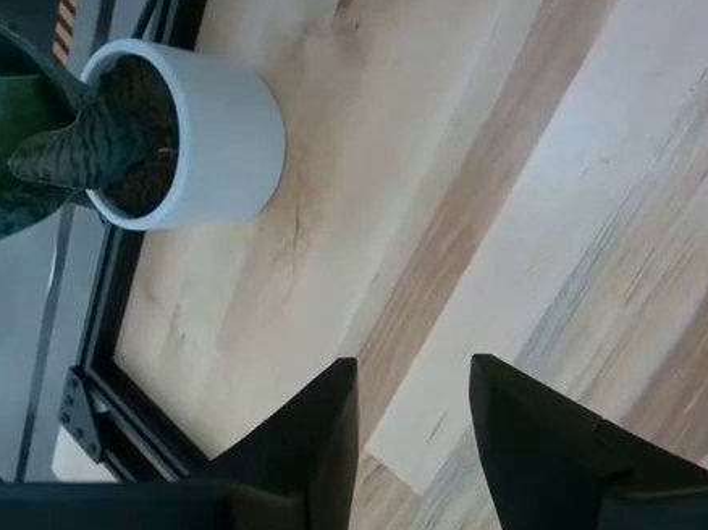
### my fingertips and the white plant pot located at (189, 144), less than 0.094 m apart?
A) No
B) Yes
A

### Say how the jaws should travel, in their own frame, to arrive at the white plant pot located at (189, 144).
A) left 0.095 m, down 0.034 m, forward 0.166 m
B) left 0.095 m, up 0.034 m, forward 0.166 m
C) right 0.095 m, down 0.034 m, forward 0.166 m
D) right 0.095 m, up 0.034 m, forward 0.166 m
B

